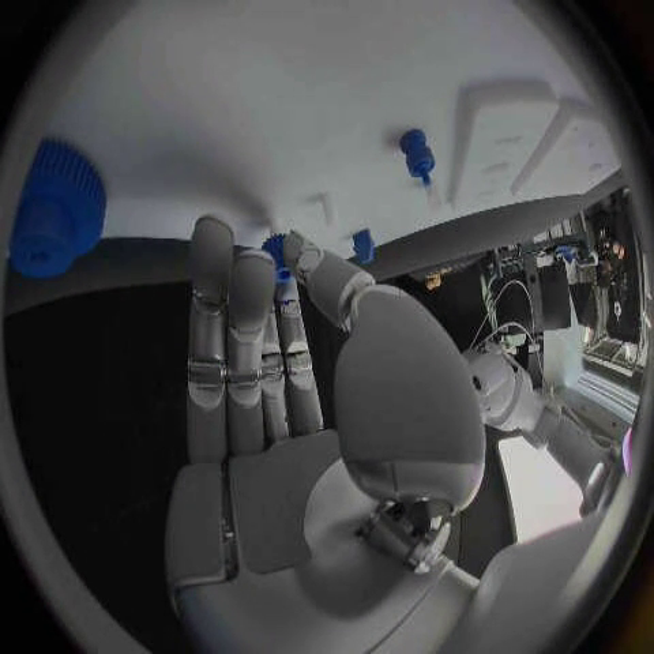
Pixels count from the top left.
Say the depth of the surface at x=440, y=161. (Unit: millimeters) 81 mm or so.
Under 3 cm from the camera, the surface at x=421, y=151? No
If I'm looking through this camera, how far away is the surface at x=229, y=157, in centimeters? The surface at x=229, y=157 sits about 5.8 cm away.
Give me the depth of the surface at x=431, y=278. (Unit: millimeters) Its depth is about 1636 mm.
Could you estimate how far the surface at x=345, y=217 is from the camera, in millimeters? It's roughly 139 mm from the lens.
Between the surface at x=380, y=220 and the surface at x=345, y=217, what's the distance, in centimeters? That's roughly 4.1 cm.
